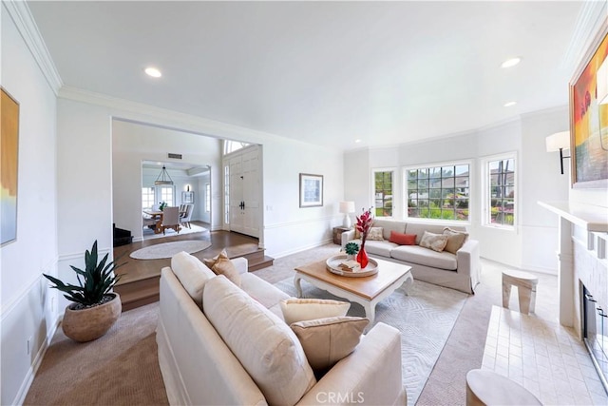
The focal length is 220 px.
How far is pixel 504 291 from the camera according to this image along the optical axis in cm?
258

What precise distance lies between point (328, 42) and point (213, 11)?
2.93ft

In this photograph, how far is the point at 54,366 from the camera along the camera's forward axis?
1.81m

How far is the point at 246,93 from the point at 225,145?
4291mm

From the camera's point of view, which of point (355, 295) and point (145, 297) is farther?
point (145, 297)

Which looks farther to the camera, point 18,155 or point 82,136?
point 82,136

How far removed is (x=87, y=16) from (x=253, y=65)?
3.94ft

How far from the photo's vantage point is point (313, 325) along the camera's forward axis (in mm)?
1051

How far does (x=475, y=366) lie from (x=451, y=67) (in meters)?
2.74

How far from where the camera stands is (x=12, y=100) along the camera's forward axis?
1.49m

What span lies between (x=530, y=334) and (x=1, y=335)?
4.19 metres

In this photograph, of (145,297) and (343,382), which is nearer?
(343,382)

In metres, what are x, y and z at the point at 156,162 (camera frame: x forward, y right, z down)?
(5.82, -3.93, -1.09)

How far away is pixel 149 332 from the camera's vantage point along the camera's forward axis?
89.1 inches

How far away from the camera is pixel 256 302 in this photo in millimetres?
1173

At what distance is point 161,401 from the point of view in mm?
1514

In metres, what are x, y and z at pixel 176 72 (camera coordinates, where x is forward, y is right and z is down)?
(2.27, -1.32, -1.35)

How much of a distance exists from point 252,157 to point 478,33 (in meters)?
4.49

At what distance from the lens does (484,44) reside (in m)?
1.88

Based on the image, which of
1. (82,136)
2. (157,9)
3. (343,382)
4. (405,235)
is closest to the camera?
(343,382)

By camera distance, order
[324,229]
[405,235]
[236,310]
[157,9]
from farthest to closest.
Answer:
[324,229], [405,235], [157,9], [236,310]

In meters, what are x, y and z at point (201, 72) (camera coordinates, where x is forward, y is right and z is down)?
(2.28, -1.06, -1.35)

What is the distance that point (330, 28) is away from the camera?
1687 millimetres
